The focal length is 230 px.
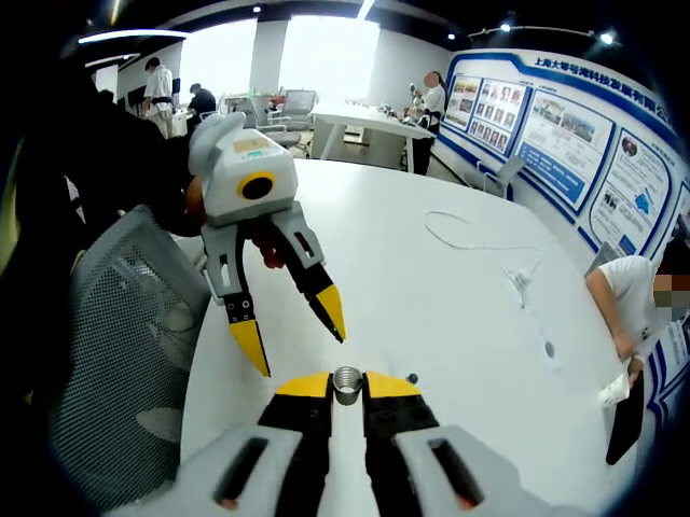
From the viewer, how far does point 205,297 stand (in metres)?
0.281

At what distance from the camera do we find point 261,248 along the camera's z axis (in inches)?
9.06

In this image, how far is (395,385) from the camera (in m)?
0.089

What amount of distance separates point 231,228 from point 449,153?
424.7 cm

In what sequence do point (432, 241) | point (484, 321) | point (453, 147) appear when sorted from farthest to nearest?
point (453, 147) → point (432, 241) → point (484, 321)

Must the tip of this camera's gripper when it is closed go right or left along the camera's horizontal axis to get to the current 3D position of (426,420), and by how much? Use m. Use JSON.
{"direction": "right", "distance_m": 0.022}

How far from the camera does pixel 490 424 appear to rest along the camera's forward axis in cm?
20.2

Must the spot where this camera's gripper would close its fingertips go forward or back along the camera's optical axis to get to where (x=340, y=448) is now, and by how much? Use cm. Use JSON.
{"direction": "forward", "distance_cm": 5.4}

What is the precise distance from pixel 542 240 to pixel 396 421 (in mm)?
937

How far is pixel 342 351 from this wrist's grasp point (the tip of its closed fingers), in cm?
14.6

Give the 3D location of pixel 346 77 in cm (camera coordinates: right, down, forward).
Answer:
(-4.4, -347.1, 310.1)

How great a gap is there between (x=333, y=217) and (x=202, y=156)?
0.354 meters

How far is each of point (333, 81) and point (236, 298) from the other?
455.6 cm

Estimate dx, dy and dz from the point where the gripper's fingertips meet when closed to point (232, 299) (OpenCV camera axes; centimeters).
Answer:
(-9.3, -3.6, 3.0)

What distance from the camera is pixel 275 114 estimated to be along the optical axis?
240.3 centimetres

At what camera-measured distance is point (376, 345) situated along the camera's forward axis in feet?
0.910

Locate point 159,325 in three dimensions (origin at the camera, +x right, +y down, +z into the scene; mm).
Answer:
(-234, 74, 200)

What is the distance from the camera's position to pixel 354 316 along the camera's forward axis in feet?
1.000

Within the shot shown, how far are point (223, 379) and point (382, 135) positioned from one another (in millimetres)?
3269

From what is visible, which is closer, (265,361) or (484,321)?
(265,361)

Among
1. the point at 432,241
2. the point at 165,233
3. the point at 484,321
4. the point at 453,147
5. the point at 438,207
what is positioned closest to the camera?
the point at 165,233

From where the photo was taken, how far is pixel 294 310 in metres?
0.294

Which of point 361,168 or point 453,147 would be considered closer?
point 361,168

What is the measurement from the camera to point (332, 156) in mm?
2273

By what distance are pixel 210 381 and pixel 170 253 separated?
168 mm

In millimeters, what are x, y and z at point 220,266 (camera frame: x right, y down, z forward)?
(-101, 1, 158)

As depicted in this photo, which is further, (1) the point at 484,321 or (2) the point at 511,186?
(2) the point at 511,186
